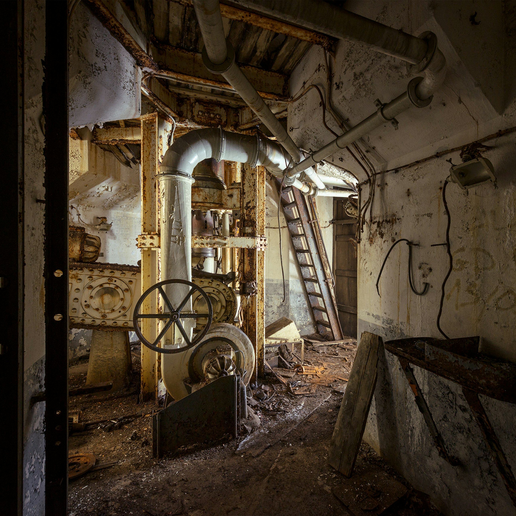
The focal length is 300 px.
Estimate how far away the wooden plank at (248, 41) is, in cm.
263.8
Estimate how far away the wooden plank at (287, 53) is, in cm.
275.6
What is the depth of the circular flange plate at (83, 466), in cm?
250.6
